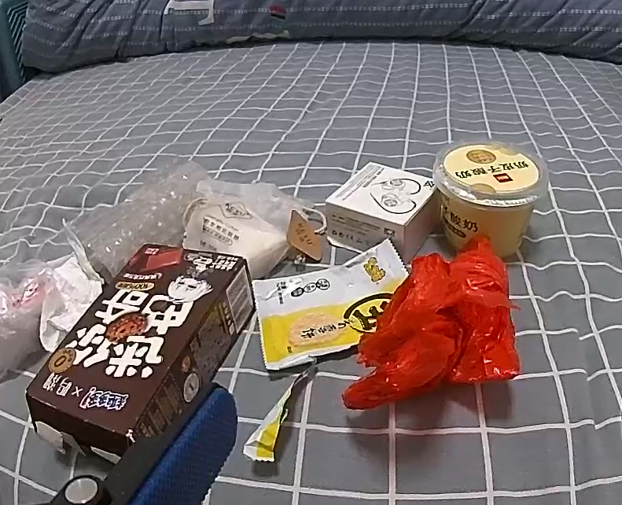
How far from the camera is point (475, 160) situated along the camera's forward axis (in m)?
0.342

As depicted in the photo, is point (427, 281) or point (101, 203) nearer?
point (427, 281)

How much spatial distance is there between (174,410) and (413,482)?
5.14 inches

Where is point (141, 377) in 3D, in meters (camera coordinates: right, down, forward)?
(-0.093, 0.064, 0.241)

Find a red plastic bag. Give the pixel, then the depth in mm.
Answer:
[446, 334], 222 mm

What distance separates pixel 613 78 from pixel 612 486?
0.774 metres

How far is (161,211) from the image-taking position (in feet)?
1.297

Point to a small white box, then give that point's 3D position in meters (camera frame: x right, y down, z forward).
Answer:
(379, 212), at (0.049, -0.029, 0.349)

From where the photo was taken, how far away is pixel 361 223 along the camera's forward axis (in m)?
0.357

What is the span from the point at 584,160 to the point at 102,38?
3.296 feet

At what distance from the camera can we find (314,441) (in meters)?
0.245

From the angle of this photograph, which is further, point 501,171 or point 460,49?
point 460,49

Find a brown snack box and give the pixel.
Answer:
(147, 350)

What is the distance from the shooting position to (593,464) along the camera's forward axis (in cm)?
20.6

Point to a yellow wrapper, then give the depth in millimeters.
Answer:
(320, 322), 316 millimeters

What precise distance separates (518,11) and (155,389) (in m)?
0.884

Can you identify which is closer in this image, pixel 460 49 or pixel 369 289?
pixel 369 289

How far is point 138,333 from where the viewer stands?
0.883 ft

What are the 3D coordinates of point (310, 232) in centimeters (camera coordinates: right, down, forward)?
(-0.1, -1.6, 38.3)

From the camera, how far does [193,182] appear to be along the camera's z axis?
0.419 m

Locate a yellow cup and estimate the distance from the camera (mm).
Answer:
(489, 197), 309 mm

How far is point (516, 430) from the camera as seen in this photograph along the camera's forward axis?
0.229m
